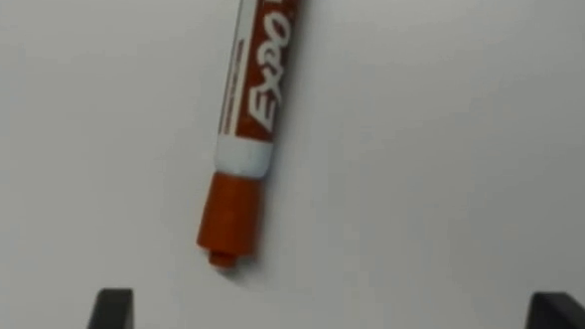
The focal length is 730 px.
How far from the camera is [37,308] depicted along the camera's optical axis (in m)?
0.236

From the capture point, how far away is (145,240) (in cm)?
23.2

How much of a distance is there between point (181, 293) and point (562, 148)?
0.394ft

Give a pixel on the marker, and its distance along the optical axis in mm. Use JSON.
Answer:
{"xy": [266, 44], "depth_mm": 212}

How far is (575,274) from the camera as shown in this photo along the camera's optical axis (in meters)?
0.218

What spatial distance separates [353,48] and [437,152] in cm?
4.0

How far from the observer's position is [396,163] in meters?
0.224

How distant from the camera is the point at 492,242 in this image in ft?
0.724

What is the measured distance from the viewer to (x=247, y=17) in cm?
21.3

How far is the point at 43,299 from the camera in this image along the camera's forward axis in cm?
23.6

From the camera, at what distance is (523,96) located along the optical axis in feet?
0.723

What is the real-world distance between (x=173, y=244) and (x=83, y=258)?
3.2cm

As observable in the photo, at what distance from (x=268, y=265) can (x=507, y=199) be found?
2.83 inches

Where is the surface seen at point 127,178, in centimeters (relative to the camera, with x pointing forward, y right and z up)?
(23.3, -5.4, -0.4)

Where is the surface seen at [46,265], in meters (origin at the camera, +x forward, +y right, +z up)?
(0.235, -0.083, -0.034)
